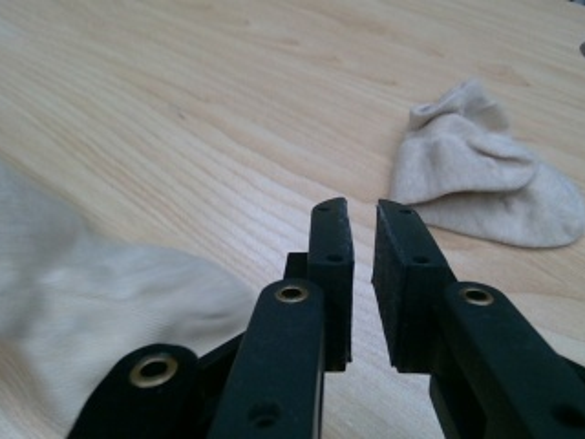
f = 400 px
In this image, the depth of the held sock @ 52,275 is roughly 18.0 cm.
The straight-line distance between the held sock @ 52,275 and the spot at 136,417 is 15.3 cm.
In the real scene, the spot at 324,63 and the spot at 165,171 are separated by 14.4 cm, point to point.
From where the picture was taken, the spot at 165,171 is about 22.3 cm away.
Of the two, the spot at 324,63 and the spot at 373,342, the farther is the spot at 324,63.
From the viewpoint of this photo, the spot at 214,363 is 6.7 cm away.
